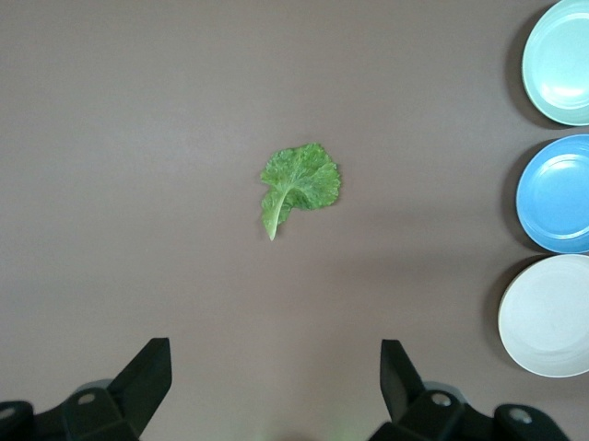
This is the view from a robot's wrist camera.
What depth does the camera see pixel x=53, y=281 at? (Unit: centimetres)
about 63.9 centimeters
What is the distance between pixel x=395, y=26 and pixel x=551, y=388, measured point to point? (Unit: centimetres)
about 70.3 centimeters
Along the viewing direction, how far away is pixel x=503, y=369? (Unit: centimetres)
about 64.7 centimeters
